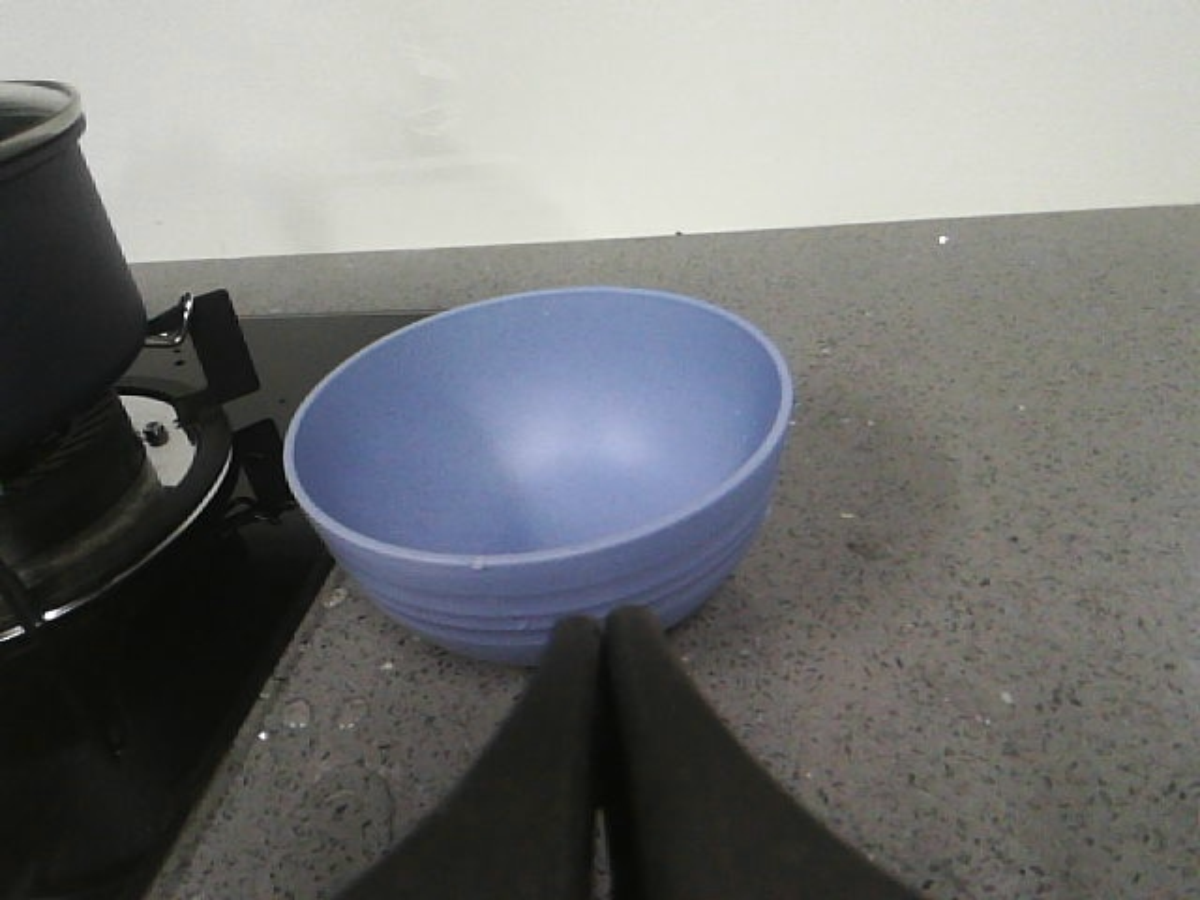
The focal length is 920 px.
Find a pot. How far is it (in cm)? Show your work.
Pixel: (72, 314)
Opposite edges: (73, 89), (73, 415)
Size in pixels = 415 − 89 = 326 px
True size ≈ 11.5 cm
Depth = focal length × true size ÷ size in pixels = 920 × 11.5 ÷ 326 = 32.5 cm
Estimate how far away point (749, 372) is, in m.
0.288
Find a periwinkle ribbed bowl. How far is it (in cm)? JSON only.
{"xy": [527, 460], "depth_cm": 34.5}
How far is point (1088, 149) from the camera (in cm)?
52.7
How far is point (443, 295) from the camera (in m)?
0.519
